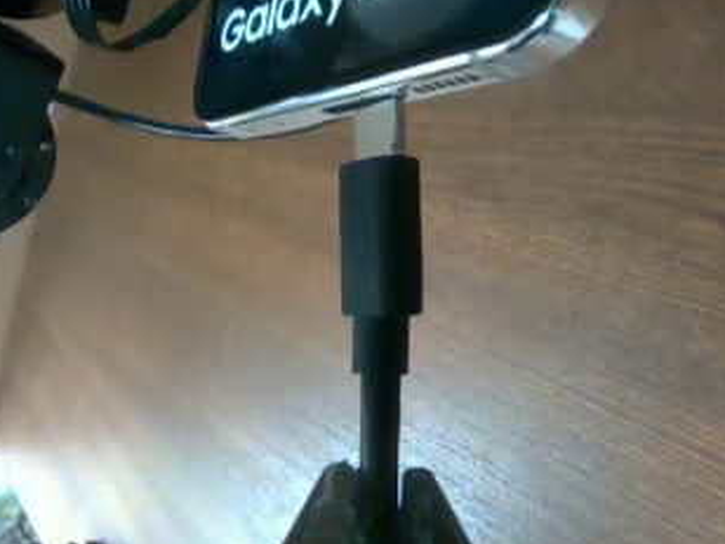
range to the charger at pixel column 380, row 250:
0.094 metres
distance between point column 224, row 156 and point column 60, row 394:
0.318 metres
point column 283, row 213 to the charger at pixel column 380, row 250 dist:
0.375 metres
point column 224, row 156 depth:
0.534 metres
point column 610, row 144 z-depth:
0.288 metres
